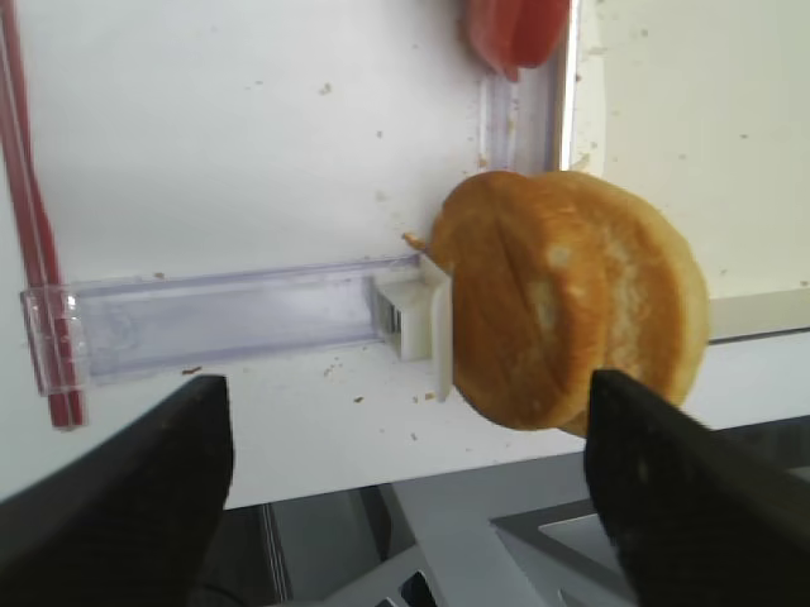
Query: Sideways distance, fingertips to the white plastic stop at (424, 321)? Answer in a sentence.
Result: To line the gripper up with the white plastic stop at (424, 321), it needs to move 0.6 centimeters to the right.
Query: How far is it, along the gripper's heading, from the fingertips to the white plastic stop at (424, 321)? Answer in a sentence.
Result: The forward offset of the white plastic stop at (424, 321) from the gripper's fingertips along the gripper's pointing direction is 8.7 centimeters.
